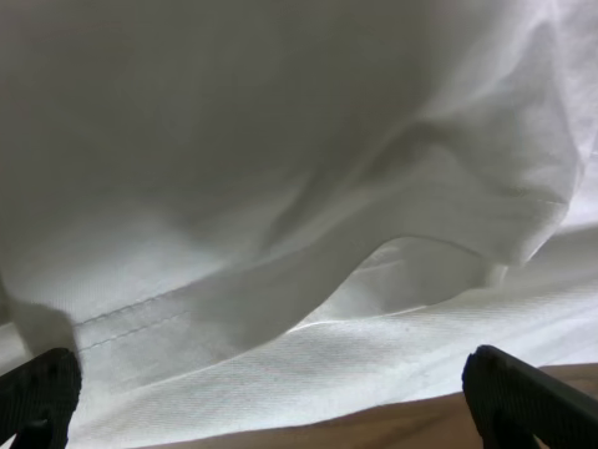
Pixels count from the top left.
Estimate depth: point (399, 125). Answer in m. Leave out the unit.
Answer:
0.121
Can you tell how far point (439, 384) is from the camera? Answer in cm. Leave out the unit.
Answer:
14.5
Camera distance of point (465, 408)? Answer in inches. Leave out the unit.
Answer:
7.4
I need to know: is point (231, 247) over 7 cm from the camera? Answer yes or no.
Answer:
Yes
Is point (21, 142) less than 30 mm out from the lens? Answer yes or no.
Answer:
No
